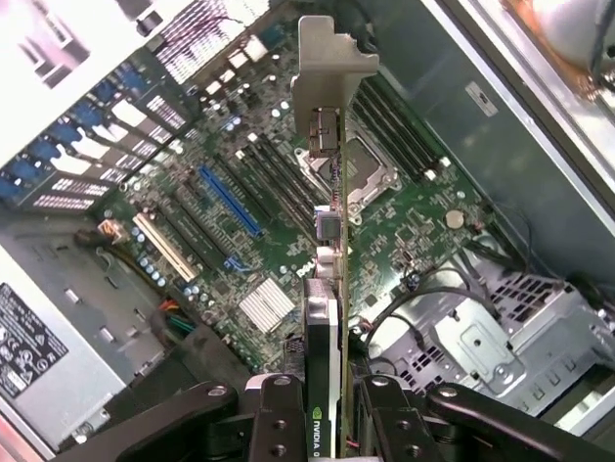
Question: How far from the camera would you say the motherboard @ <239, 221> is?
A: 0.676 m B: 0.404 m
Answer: B: 0.404 m

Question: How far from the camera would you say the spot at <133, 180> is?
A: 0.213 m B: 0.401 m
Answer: B: 0.401 m

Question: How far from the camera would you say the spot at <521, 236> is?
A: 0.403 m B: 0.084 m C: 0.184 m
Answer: A: 0.403 m

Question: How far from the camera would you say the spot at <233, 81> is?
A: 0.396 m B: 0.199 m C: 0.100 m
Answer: A: 0.396 m

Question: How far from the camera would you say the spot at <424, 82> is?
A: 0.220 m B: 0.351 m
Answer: B: 0.351 m

